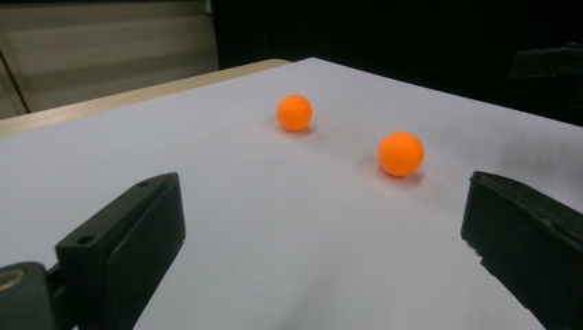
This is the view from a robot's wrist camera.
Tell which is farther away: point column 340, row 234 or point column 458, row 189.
point column 458, row 189

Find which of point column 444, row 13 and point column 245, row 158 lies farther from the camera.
point column 444, row 13

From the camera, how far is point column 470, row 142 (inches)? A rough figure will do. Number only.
14

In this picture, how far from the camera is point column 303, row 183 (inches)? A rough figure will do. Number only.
10

